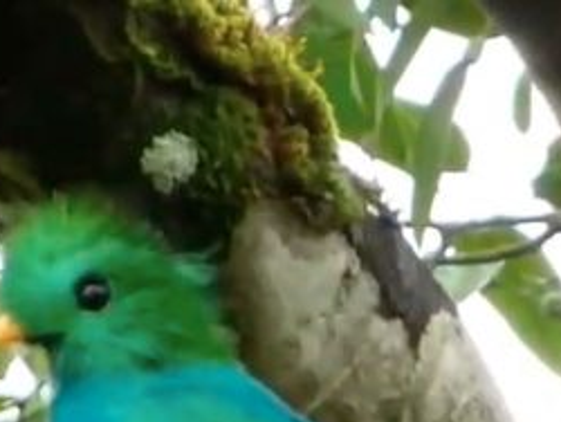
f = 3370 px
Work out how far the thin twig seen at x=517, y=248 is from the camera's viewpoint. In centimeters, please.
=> 127.3 centimeters.
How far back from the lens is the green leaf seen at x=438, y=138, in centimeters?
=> 119.0 centimeters.
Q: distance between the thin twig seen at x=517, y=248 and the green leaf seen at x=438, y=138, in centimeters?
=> 9.4 centimeters.
